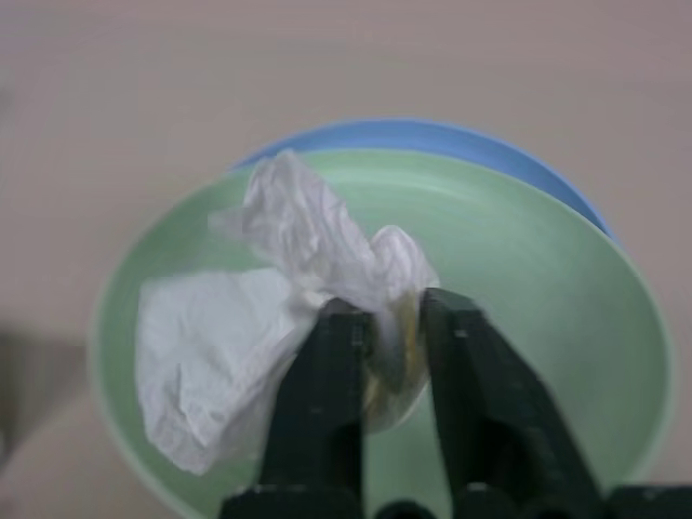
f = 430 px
At what distance from the camera does the point at (600, 258) appear?
178 mm.
So which is further, the point at (455, 264) or the crumpled white tissue at (266, 315)?
The point at (455, 264).
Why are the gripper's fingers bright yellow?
They aren't yellow; they're black.
I'd like the distance from the camera to the point at (176, 239).
183 mm.
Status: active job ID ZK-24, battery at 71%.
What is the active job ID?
The active job ID is ZK-24.
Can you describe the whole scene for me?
A green plate rests on a pale surface, with the edge of a blue plate showing behind it. Crumpled white tissue lies on the green plate, and part of it is pinched between the two dark fingers of a gripper. The image is a little blurry.
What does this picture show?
A dark two-fingered gripper is holding crumpled white tissue over a green plate that sits on top of a blue one.
